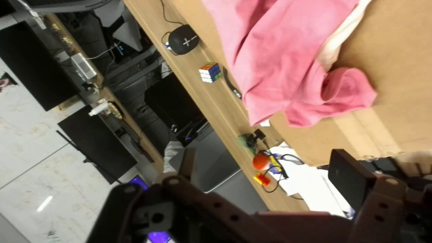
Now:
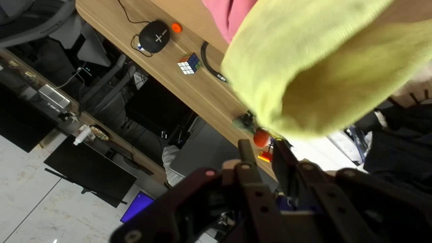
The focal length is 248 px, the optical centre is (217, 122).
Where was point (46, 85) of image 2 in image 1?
[79, 53]
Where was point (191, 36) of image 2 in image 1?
hidden
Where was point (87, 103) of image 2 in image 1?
[112, 79]
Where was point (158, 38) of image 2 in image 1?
[185, 42]
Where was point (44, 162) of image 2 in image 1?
[58, 123]
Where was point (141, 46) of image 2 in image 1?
[169, 45]
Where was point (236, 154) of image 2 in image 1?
[235, 167]
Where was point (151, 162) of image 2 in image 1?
[154, 151]
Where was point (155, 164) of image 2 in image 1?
[158, 154]
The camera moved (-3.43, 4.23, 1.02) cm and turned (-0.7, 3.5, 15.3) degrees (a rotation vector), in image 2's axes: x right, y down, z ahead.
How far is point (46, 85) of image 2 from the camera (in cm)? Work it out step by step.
Same point in image 1: (79, 53)
Lens distortion: small
Without the rotation = (79, 53) rotated by (0.7, -3.5, -15.3) degrees = (44, 90)
Disparity in y = 90 - 85 = 5 px, too small to triangulate
Estimated depth ≈ 224.4 cm
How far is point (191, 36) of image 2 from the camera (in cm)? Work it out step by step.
Same point in image 1: hidden, so can't triangulate
Estimated depth ≈ 92.7 cm
